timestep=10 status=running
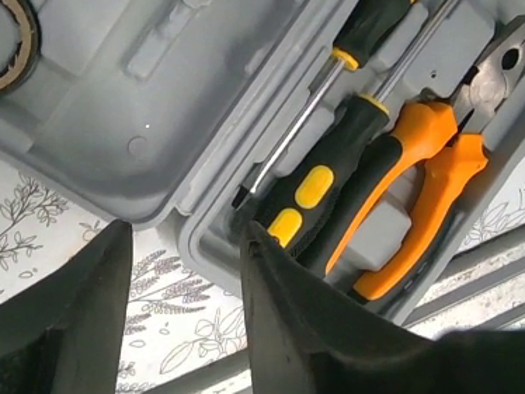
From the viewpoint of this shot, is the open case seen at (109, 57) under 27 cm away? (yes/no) yes
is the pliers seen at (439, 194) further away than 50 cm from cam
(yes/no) no
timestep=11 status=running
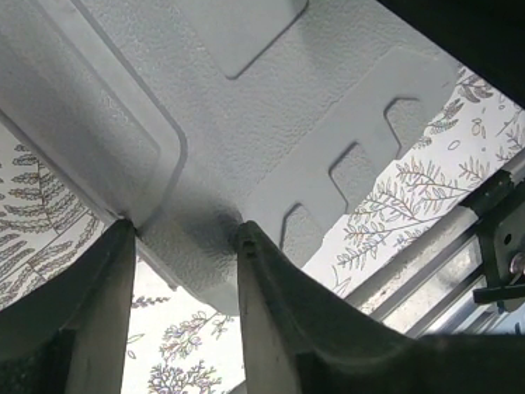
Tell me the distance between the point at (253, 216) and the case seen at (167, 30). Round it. approx. 6 cm
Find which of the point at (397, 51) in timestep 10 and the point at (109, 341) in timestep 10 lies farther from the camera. the point at (397, 51) in timestep 10
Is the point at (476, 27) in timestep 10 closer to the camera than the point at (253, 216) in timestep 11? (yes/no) no
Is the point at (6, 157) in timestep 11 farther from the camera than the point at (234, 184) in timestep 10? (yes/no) no
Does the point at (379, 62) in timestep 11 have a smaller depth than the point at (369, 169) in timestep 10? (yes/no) yes
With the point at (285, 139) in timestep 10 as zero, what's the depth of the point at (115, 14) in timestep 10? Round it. approx. -4 cm
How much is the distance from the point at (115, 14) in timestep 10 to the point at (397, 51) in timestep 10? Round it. approx. 12 cm
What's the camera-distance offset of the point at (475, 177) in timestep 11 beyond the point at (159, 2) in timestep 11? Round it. approx. 17 cm
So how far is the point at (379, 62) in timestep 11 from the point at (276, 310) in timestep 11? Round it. approx. 10 cm
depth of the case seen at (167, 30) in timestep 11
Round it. approx. 12 cm
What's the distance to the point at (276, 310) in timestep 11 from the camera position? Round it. approx. 9 cm
